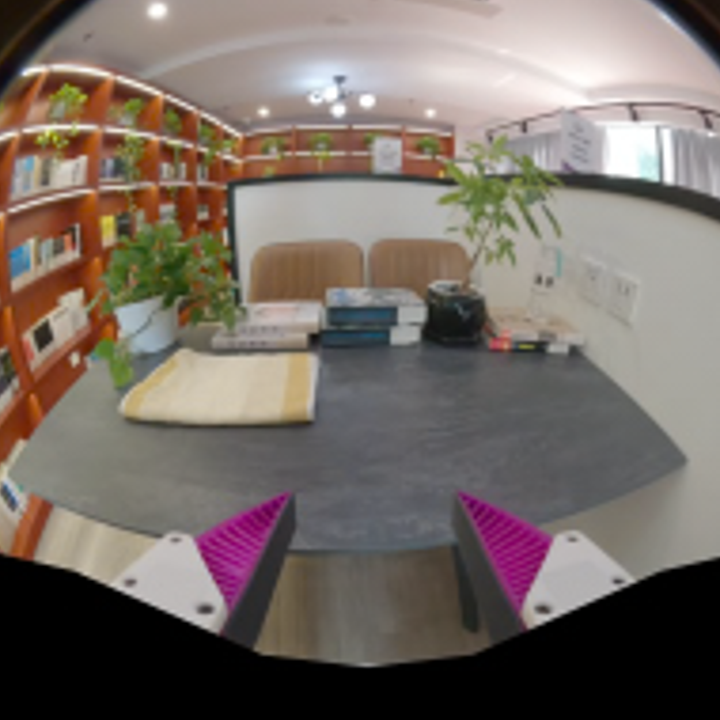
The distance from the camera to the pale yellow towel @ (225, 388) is 51 cm.
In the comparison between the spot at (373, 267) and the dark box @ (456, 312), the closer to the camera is the dark box @ (456, 312).
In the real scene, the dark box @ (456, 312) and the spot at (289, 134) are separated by 484 cm, point to point.
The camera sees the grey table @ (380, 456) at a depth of 41 cm.
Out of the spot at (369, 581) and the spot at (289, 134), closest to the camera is the spot at (369, 581).
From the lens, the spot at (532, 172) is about 54 cm away.
